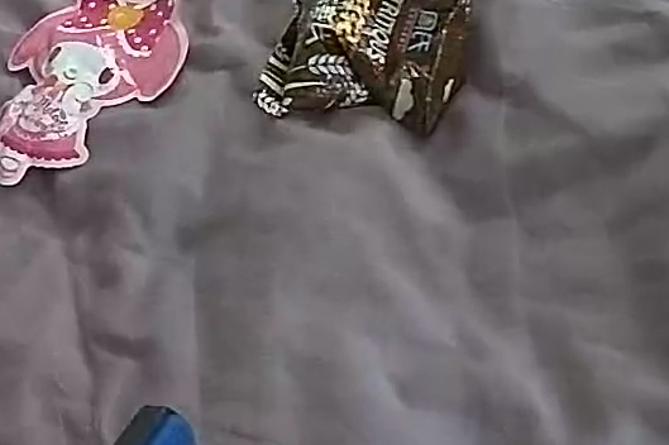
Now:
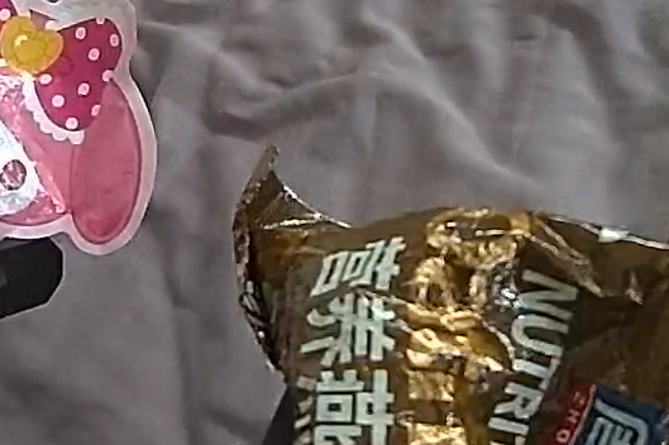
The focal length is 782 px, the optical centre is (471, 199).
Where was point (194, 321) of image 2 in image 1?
[86, 274]
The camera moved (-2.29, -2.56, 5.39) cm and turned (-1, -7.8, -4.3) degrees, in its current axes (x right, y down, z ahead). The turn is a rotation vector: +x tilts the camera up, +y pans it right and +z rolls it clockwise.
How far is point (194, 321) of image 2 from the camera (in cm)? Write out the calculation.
In image 1: (86, 274)
Lens distortion: too large to triangulate
Estimated depth ≈ 22.7 cm
